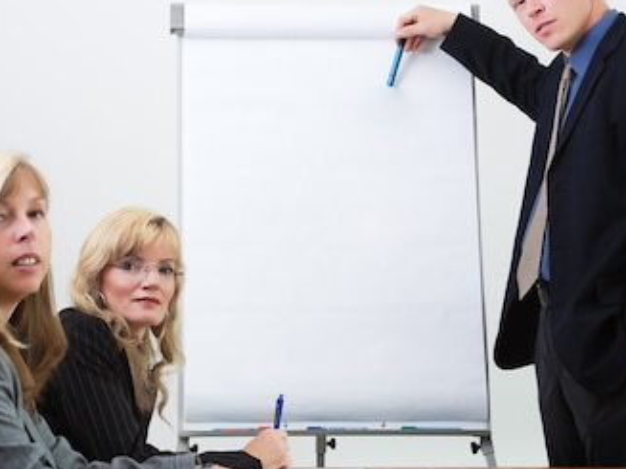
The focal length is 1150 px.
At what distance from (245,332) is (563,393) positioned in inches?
33.4

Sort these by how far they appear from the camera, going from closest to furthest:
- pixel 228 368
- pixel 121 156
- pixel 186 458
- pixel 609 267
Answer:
1. pixel 186 458
2. pixel 609 267
3. pixel 228 368
4. pixel 121 156

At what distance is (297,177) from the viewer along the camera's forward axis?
3.04 m

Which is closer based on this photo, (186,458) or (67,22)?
(186,458)

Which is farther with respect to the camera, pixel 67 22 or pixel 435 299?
pixel 67 22

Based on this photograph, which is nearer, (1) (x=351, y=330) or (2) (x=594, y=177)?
(2) (x=594, y=177)

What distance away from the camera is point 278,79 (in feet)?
10.0

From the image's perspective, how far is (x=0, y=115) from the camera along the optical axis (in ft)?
11.6

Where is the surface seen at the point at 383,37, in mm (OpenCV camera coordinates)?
(191, -533, 3098)

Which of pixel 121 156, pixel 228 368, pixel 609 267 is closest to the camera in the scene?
pixel 609 267

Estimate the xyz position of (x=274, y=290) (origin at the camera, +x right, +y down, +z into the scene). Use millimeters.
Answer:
(-100, 144, 2984)

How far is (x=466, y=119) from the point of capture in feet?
10.1

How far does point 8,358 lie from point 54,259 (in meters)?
1.97

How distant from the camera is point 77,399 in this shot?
2.06m

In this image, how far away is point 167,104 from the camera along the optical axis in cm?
357

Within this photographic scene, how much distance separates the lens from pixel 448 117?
10.1ft

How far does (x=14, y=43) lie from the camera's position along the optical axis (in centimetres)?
355

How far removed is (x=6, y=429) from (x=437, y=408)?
5.35 feet

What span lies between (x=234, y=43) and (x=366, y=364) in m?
0.93

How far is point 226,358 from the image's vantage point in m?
2.96

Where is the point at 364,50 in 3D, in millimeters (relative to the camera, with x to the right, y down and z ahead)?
(139, -496, 3090)

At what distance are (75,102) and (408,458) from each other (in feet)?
5.03

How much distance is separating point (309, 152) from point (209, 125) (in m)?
0.27
